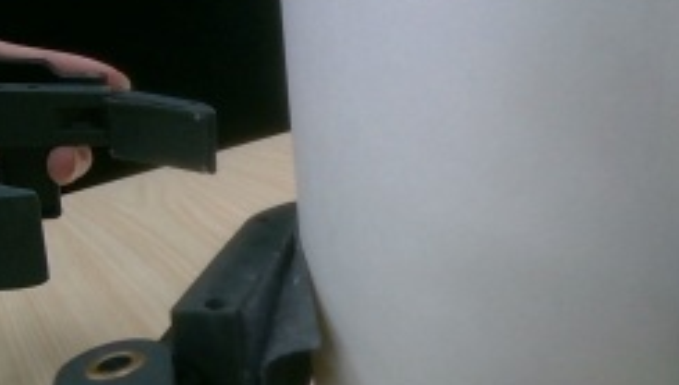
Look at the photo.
### Estimate the distance between the camera and the cup at (494, 203). Answer in a sentence.
That's 6.1 centimetres.

### The spot at pixel (644, 134) is how far from the camera? Answer in a sentence.
The spot at pixel (644, 134) sits about 6.2 centimetres away.

### Is the spot at pixel (178, 109) nearer the camera than the spot at pixel (577, 173), or is it the reverse? Answer in a sentence.
The spot at pixel (577, 173) is in front.

### Relative to the camera, is the spot at pixel (594, 380) farther off than the spot at pixel (84, 139)? Yes or no?
no

### What's the distance from my viewpoint to the spot at pixel (530, 339)? Answer in a sentence.
The depth is 6.4 centimetres.

### what depth is the spot at pixel (511, 189) at
Answer in a sentence.
I'd estimate 6.0 centimetres.

